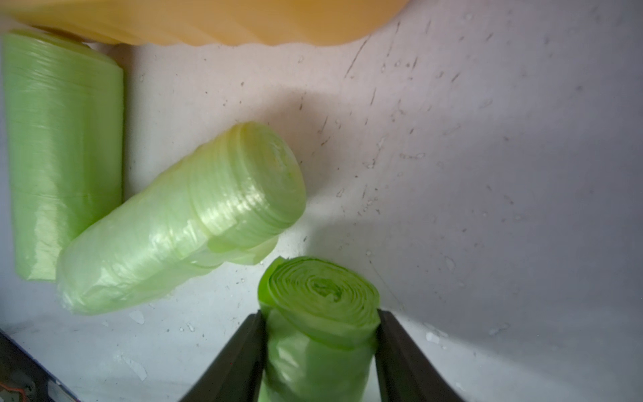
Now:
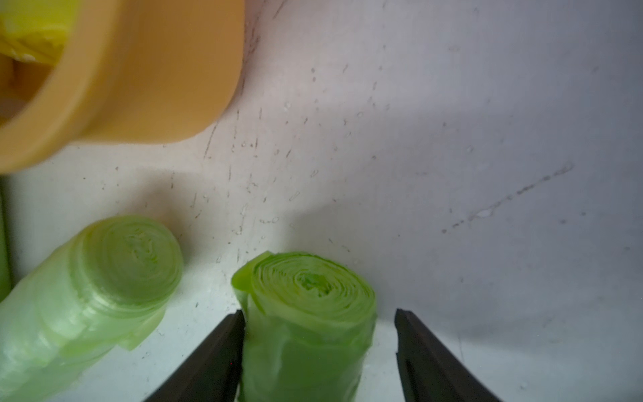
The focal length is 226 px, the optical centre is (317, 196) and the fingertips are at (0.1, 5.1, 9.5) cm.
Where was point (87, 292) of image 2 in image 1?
[246, 186]
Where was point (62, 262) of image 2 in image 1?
[220, 151]
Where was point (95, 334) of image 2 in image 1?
[236, 236]
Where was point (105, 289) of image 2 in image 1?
[262, 187]
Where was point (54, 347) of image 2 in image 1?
[200, 239]
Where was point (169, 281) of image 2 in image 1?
[301, 202]
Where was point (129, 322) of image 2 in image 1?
[267, 231]
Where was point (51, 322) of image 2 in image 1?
[202, 212]
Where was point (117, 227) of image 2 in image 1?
[262, 131]
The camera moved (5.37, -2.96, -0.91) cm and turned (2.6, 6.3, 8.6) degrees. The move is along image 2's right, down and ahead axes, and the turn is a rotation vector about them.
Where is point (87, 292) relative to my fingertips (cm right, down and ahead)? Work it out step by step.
In image 1: (246, 186)
Lens distortion: small
With the camera's turn undone = (246, 186) rotated by (-2.6, -6.3, -8.6) degrees = (218, 209)
Shift in x = 218 − 87 = 131 px
Pixels from centre = 218 − 317 = -99 px
Depth = (focal length × move right − pixels from centre × move ahead) ÷ shift = (226 × 5.37 − (-99) × (-0.91)) ÷ 131 = (1213.62 − 90.09) ÷ 131 = 1123.53 ÷ 131 = 8.6 cm
Right of the camera ≈ -8.8 cm
Down from the camera ≈ 3.4 cm
Offset = (right, down, depth) − fingertips = (-8.8, 3.4, 8.6) − (0.1, 5.1, 9.5) = (-8.9, -1.7, -0.9) cm
If I closed now, would that point be between the fingertips? no
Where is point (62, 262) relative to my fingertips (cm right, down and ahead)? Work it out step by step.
In image 1: (220, 151)
Lens distortion: small
With the camera's turn undone = (220, 151) rotated by (-2.6, -6.3, -8.6) degrees = (185, 177)
Shift in x = 185 − 62 = 123 px
Pixels from centre = 185 − 317 = -132 px
Depth = (focal length × move right − pixels from centre × move ahead) ÷ shift = (226 × 5.37 − (-132) × (-0.91)) ÷ 123 = (1213.62 − 120.12) ÷ 123 = 1093.5 ÷ 123 = 8.9 cm
Right of the camera ≈ -10.0 cm
Down from the camera ≈ 2.4 cm
Offset = (right, down, depth) − fingertips = (-10.0, 2.4, 8.9) − (0.1, 5.1, 9.5) = (-10.1, -2.7, -0.6) cm
If I closed now, would that point be between the fingertips? no
